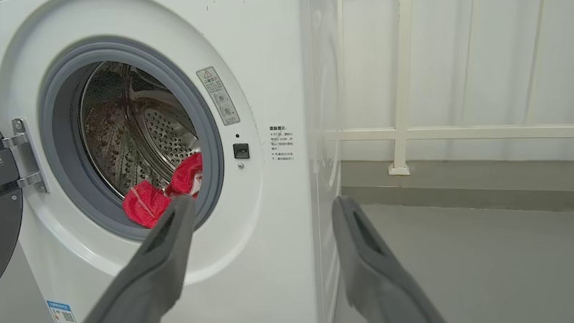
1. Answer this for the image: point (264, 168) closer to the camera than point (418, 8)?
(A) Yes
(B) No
A
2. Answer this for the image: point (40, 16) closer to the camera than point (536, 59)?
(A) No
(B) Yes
B
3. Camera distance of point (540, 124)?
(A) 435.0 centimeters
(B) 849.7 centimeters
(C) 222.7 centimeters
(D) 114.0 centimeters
D
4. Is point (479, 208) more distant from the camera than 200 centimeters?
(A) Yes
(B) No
B
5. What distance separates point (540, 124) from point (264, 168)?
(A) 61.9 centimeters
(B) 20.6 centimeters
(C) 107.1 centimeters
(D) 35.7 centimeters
C
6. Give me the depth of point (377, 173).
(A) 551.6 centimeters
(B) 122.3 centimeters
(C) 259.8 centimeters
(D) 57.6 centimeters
B
